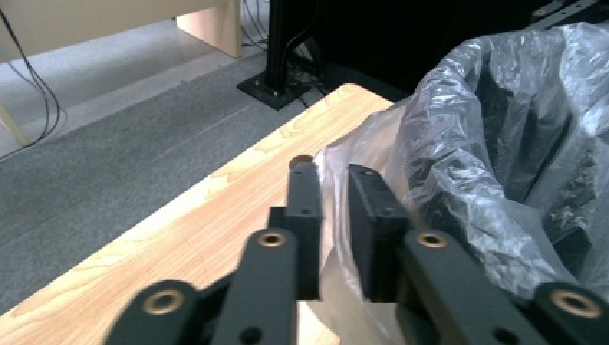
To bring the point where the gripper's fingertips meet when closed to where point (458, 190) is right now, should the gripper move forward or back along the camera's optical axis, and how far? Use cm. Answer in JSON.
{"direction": "back", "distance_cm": 3.6}

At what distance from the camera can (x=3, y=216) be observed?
1056 millimetres

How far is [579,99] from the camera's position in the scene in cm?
16.3

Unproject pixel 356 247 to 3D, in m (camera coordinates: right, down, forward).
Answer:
(0.015, 0.021, 0.086)

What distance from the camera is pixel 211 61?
1886mm

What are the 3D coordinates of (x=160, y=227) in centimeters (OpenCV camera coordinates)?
(-16.8, 6.5, 36.3)

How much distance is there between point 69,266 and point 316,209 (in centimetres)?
118.2

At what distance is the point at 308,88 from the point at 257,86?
27.9cm

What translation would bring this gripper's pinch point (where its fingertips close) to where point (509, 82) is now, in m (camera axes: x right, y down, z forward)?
(0.095, -0.053, 0.045)

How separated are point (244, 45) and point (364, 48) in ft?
3.097

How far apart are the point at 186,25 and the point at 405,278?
2396mm

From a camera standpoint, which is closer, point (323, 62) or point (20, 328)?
point (20, 328)

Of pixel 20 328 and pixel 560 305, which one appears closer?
pixel 560 305

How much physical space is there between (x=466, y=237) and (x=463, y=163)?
2.2 centimetres

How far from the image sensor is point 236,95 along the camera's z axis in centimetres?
166.5

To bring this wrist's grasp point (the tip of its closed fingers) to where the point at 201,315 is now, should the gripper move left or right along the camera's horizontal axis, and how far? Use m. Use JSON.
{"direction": "left", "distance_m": 0.029}

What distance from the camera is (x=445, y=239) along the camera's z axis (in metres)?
0.070

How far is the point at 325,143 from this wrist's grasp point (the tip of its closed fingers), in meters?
0.385

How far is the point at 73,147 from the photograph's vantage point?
1304 mm

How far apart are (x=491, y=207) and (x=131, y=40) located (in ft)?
7.709

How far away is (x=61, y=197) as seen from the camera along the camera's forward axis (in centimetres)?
112.9

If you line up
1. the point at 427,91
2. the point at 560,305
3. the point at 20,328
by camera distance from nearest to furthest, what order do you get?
1. the point at 560,305
2. the point at 427,91
3. the point at 20,328

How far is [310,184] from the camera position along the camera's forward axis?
0.096 m

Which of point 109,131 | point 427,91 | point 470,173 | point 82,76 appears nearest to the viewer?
point 470,173

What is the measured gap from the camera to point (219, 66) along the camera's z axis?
1843mm

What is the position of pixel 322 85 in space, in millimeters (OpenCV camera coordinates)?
(102, -488, 1753)

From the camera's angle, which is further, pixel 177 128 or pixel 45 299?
pixel 177 128
